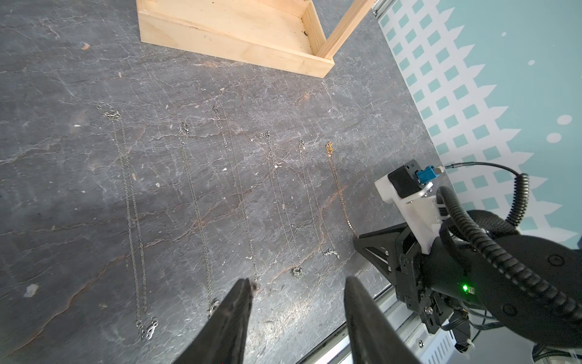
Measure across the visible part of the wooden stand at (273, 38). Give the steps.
Real size: about 30.2 cm
Edge pixels: (141, 38), (346, 38)
Apparent size = 346 - 141 = 205 px
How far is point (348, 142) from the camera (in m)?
0.392
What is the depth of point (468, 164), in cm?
58.2
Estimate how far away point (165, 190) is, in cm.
21.2
